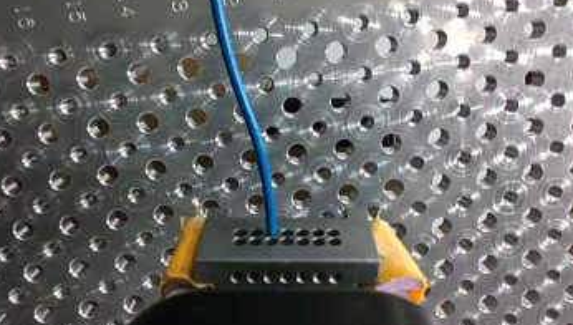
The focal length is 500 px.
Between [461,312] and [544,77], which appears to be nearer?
[544,77]

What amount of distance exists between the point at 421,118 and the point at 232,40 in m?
0.084

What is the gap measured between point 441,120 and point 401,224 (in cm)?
4.9

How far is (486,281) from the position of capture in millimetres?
229

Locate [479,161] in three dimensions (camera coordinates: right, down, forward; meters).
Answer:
(0.082, 0.000, 0.215)

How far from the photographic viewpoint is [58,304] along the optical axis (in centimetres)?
22.1

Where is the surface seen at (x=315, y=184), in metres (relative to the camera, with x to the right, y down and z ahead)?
(0.012, 0.010, 0.214)

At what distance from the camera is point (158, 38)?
0.197 meters

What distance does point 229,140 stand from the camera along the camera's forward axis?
209 mm

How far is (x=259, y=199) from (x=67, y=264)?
8.8cm

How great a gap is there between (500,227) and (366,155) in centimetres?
7.0

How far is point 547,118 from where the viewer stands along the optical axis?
212 millimetres

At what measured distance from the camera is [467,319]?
0.772 feet

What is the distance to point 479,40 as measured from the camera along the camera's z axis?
20.3 cm

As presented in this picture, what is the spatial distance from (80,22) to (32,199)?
77mm

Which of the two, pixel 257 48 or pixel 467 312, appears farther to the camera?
pixel 467 312

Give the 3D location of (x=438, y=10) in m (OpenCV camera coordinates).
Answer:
(0.060, -0.060, 0.199)

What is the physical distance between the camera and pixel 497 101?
8.24 inches

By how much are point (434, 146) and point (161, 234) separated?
123 millimetres

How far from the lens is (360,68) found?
206 millimetres
